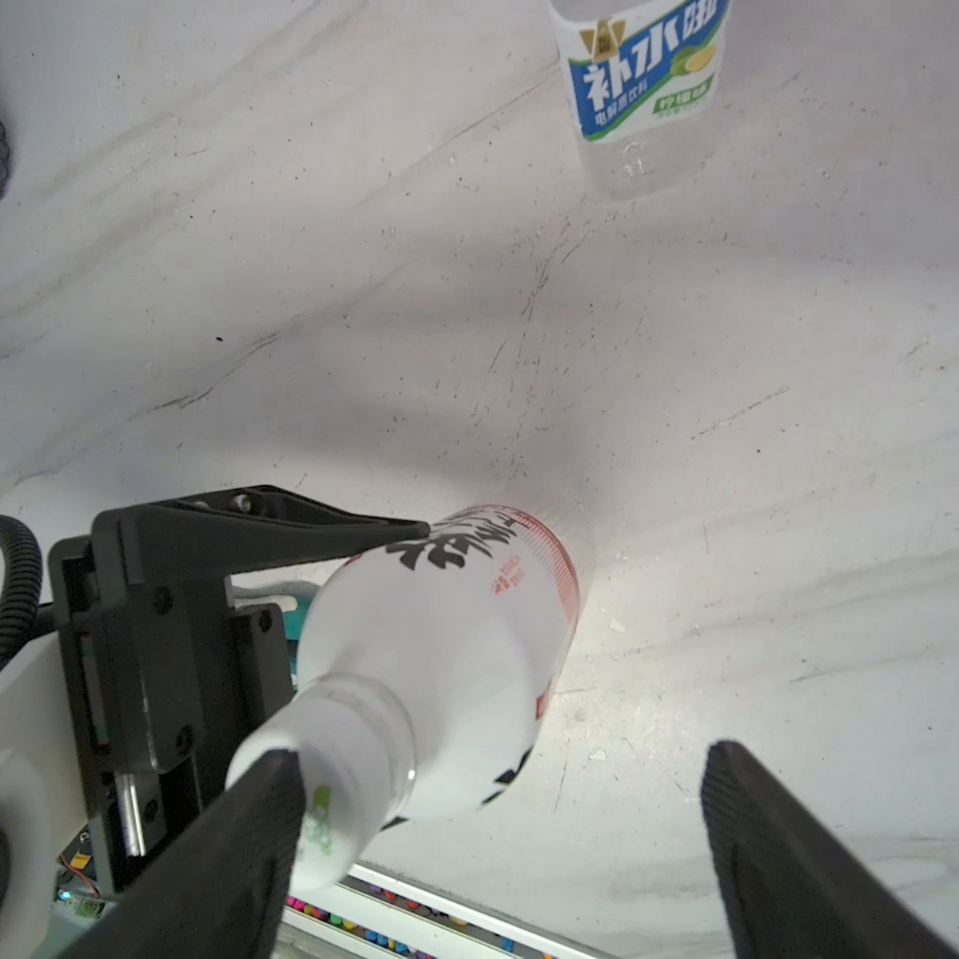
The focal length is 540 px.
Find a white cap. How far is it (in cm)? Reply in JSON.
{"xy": [344, 727], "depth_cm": 10.3}
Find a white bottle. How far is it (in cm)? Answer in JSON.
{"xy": [435, 637], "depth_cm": 13.5}
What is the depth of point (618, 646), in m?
0.315
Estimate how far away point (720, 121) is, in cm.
29.2
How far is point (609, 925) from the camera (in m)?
0.323
